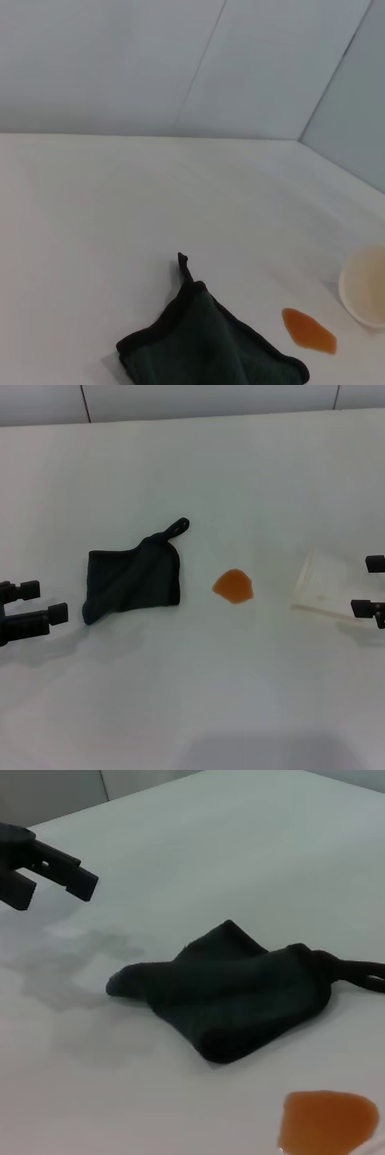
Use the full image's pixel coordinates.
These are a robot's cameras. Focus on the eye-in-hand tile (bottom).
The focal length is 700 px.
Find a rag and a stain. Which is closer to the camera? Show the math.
Rag: at (236, 992), depth ≈ 41.8 cm
Stain: at (328, 1120), depth ≈ 33.3 cm
Depths: 33.3 < 41.8
Closer: stain
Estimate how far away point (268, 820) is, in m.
0.708
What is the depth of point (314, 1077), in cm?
36.1
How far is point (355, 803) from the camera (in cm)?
71.6
